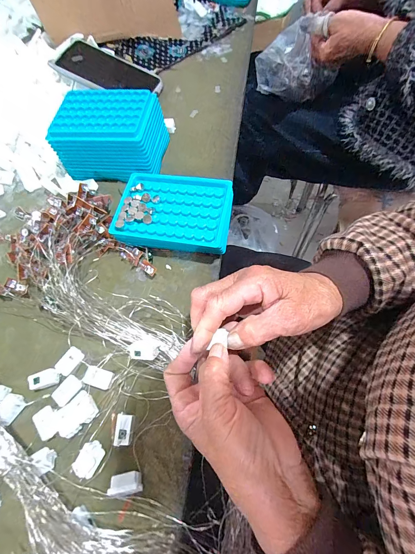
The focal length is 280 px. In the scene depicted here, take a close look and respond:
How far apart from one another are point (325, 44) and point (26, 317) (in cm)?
61.2

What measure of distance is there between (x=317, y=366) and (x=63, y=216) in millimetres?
360

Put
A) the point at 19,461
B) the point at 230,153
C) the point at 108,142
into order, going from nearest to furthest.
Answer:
the point at 19,461 < the point at 108,142 < the point at 230,153

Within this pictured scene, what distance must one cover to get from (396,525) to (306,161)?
630 mm

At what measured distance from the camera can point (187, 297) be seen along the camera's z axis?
0.323m

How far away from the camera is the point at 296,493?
0.199 m

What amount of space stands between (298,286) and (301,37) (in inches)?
19.91

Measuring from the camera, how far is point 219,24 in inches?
21.68

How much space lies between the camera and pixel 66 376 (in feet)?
0.947

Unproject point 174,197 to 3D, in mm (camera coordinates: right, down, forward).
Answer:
(-41, -98, 350)

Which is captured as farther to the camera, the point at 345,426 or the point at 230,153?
the point at 230,153

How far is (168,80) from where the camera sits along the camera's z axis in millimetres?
491

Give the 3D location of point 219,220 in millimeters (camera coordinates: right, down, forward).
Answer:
(15, -67, 335)

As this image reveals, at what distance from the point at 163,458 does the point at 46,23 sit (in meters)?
0.697

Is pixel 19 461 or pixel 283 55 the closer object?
pixel 19 461

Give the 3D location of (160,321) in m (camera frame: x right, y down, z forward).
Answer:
(-0.053, 0.049, 0.317)

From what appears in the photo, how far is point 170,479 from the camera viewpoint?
25.6cm

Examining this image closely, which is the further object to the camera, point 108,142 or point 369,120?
point 369,120

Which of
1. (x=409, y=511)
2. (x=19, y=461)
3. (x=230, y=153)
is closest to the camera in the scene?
(x=409, y=511)

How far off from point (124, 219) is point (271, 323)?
0.699 ft

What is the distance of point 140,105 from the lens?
367mm

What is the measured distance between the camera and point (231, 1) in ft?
1.918

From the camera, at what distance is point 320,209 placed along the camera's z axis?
2.574 ft
